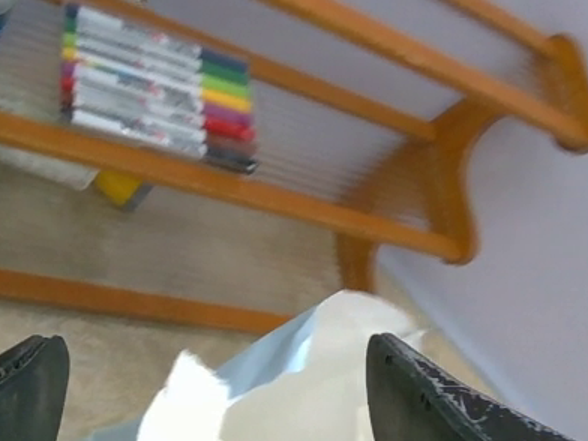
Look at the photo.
### Which object lies further away from the lens, the point at (111,141) or the point at (273,224)?
The point at (273,224).

### What is the depth value of the point at (317,9)?
14.3 inches.

### From the camera's viewpoint, is the point at (59,402) closer in than the point at (114,275)? Yes or no?
Yes.

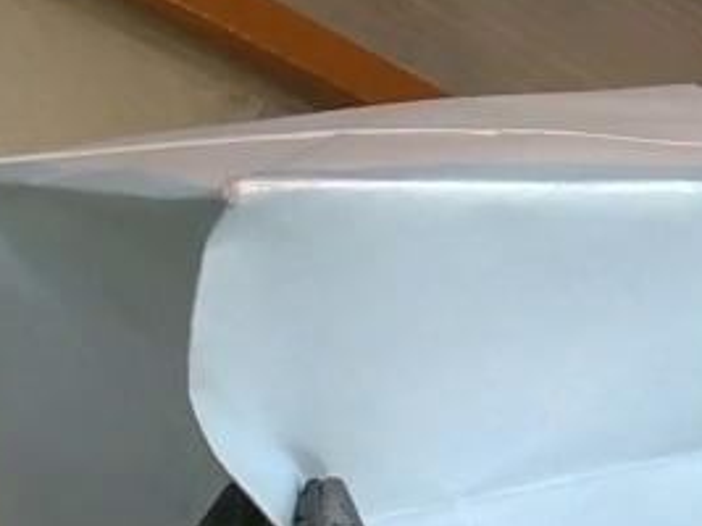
### Which object lies further away from the lens, the point at (159,340) or the point at (663,358)?
The point at (663,358).

### What is the depth value of the point at (542,490)?
7.0 inches.

### From the camera's viewpoint, is the point at (19,232) closer in than the point at (145,40)? Yes or no?
Yes.

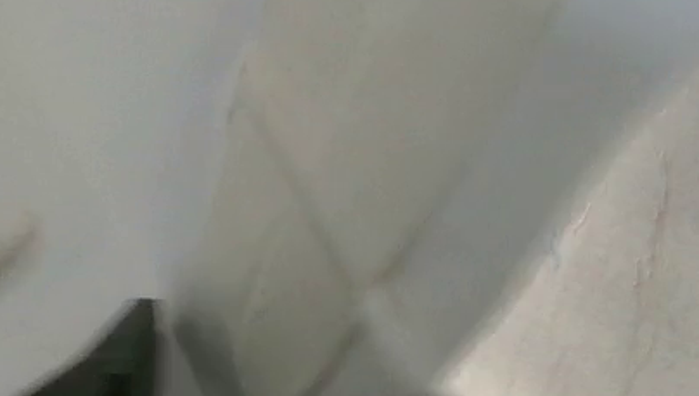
### What is the depth value of the point at (666,66)?
8.4 inches.

### From the camera's viewpoint, is the point at (563,225) closer in than the point at (52,199)? Yes or no?
No.

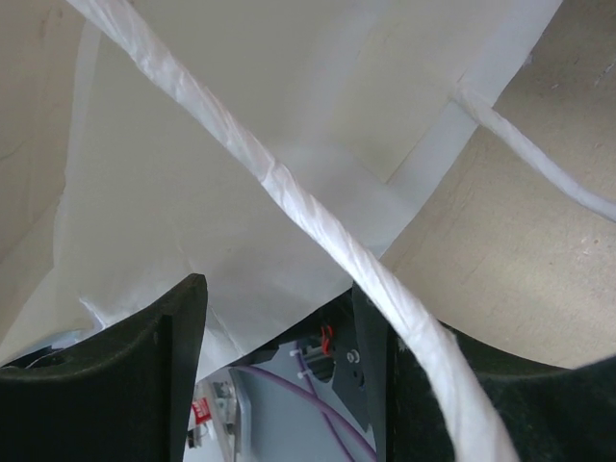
### What is the depth value of the point at (567,155)?
8.8 inches.

### From the camera's viewpoint, is the point at (427,414) closer in than the point at (603,146)? Yes or no?
Yes.

